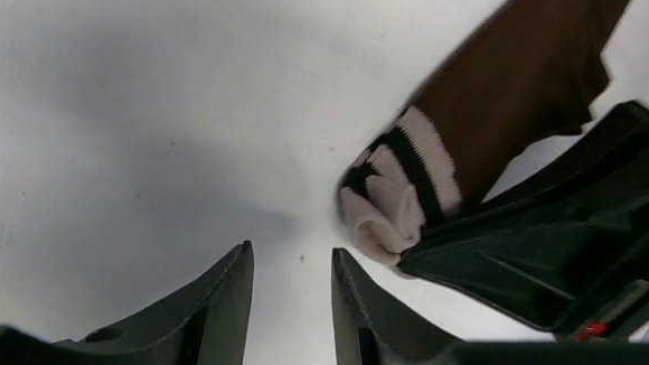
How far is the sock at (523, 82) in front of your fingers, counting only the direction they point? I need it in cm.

Looks like 10.9 centimetres.

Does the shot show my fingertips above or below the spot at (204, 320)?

The fingertips appear above the spot at (204, 320) in the shot.

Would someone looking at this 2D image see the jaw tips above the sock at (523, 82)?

No.

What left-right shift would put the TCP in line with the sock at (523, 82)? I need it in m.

About 0.114 metres right.

